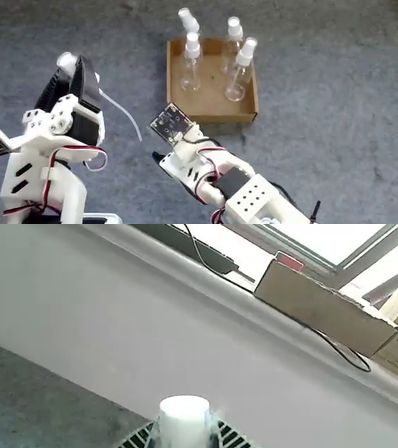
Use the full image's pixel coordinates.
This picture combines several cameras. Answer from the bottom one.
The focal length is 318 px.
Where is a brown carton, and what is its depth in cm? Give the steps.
Location: (323, 305)
Edge pixels: (261, 277), (386, 343)
Span in the image = √((386 - 261)² + (343 - 277)²) = 141 px
Actual span ≈ 20.7 cm
Depth = focal length × actual span / span in the image = 318 × 20.7 / 141 = 46.7 cm
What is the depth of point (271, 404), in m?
0.532
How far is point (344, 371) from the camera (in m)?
0.482
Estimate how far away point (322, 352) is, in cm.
47.3
